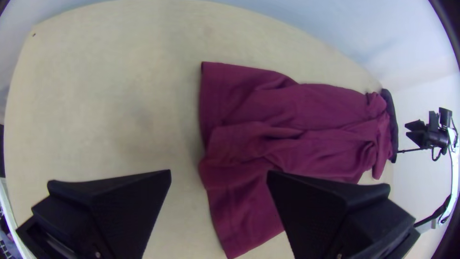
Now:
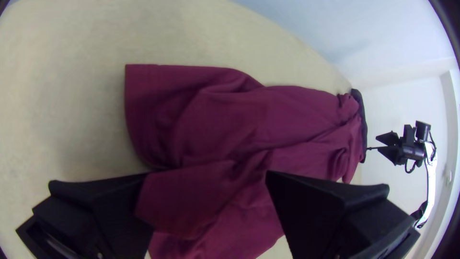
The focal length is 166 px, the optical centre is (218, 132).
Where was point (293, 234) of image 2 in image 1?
on the gripper
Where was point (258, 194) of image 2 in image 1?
[287, 166]
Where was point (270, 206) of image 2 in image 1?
hidden
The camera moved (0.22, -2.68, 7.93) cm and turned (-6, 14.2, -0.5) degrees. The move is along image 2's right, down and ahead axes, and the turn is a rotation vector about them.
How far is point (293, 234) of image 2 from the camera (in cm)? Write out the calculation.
In image 1: it moves with the camera, so can't triangulate
Depth by eye ≈ 7.0 cm
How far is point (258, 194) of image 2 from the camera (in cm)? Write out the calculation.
In image 1: (287, 166)
Lens distortion: too large to triangulate
Depth by eye ≈ 11.9 cm
